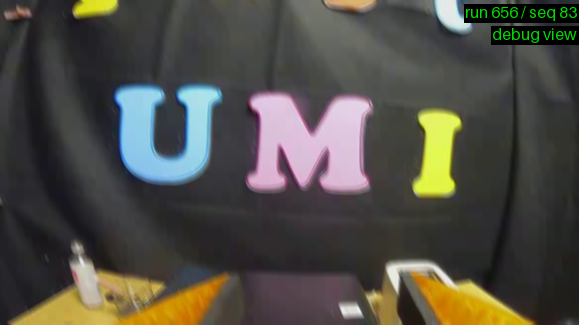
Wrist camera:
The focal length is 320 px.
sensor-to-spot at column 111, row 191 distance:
0.859 meters
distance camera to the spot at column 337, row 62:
0.933 meters
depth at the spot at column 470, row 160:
0.971 meters
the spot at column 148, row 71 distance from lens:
0.877 meters
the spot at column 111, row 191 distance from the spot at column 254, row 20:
0.735 meters
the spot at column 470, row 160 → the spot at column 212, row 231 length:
0.863 meters
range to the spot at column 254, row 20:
0.910 meters
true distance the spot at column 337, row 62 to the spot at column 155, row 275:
0.927 meters
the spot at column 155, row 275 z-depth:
0.873 meters
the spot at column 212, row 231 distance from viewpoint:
0.894 meters
